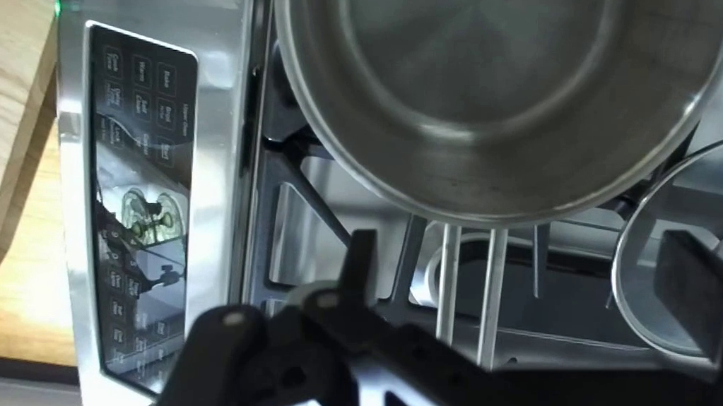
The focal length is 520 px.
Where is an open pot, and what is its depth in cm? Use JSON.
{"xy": [499, 80], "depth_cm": 29.1}
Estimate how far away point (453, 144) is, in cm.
29.3
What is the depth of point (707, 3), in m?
0.201
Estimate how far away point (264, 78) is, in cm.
31.2
